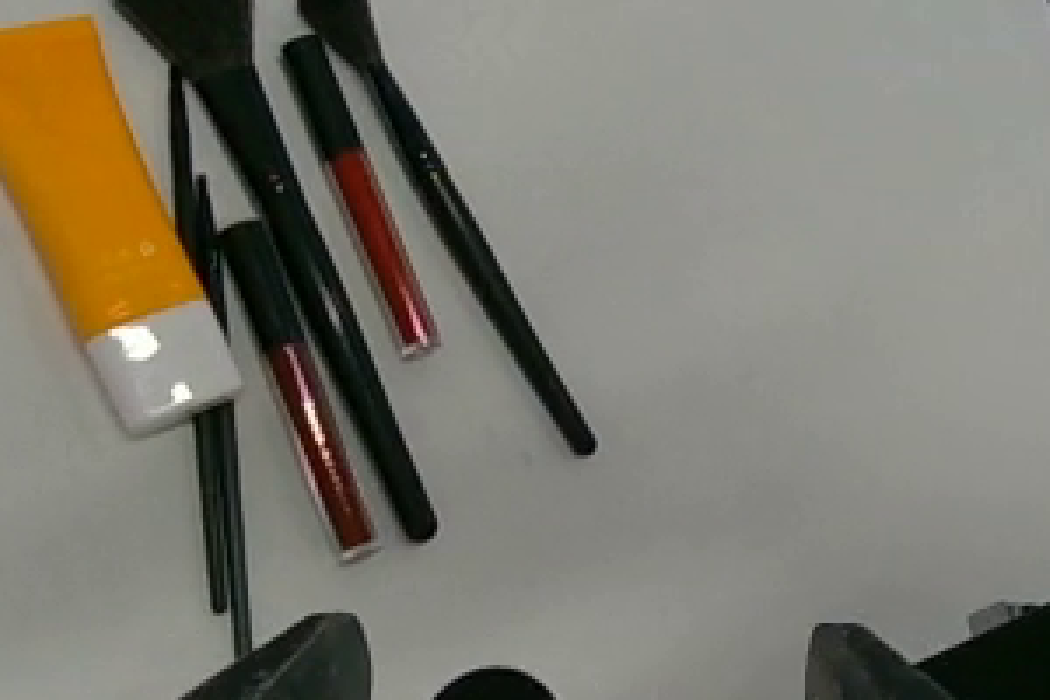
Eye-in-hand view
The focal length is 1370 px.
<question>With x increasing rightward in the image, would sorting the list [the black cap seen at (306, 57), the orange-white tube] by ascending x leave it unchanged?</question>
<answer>no</answer>
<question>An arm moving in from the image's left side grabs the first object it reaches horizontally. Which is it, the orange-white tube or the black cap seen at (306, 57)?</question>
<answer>the orange-white tube</answer>
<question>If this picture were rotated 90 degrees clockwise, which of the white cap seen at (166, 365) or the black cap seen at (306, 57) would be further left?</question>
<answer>the white cap</answer>
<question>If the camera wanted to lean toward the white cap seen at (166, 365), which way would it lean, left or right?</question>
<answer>left</answer>
